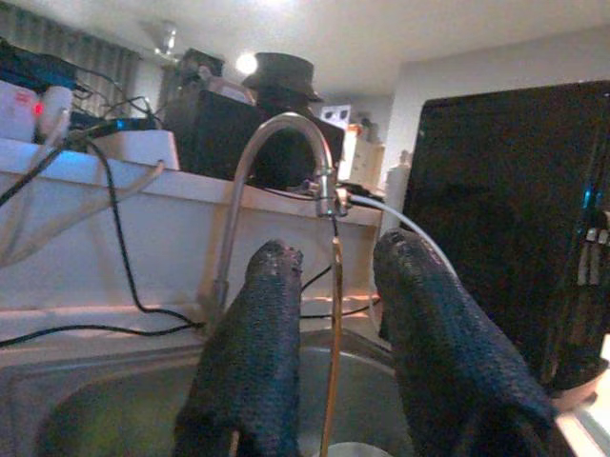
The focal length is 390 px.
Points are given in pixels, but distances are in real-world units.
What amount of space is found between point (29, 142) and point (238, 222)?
11.23 inches

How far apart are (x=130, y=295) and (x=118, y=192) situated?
14.5cm

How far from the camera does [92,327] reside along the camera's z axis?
1.603ft

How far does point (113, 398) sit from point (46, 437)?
0.094 m

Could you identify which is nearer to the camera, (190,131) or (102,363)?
(102,363)

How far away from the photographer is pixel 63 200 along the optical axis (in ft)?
1.438

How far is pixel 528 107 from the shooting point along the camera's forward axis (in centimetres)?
53.7

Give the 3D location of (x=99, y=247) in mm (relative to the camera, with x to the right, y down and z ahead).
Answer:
(-265, 22, 478)

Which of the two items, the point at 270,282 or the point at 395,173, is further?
the point at 395,173

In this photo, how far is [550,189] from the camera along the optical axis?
20.30 inches

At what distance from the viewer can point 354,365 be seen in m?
0.621

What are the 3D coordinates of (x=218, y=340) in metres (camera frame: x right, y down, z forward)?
(-0.015, 0.019, 0.064)

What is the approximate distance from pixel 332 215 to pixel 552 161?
321 mm

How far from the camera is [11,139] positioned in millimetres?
436

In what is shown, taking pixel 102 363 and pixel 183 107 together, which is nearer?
pixel 102 363

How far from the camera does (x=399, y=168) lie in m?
0.701

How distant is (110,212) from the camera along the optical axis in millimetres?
475
